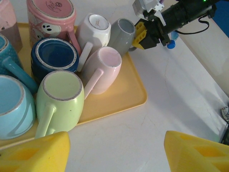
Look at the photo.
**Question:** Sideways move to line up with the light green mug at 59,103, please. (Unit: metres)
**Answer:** left by 0.080 metres

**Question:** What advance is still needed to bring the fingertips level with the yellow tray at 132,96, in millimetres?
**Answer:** ~271 millimetres

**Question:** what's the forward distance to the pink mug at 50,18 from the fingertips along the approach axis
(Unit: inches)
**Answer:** ~7.8 inches

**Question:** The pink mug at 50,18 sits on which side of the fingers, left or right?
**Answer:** left

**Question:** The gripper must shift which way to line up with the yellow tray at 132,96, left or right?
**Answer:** right

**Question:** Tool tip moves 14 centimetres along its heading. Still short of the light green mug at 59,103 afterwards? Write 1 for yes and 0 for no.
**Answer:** 0

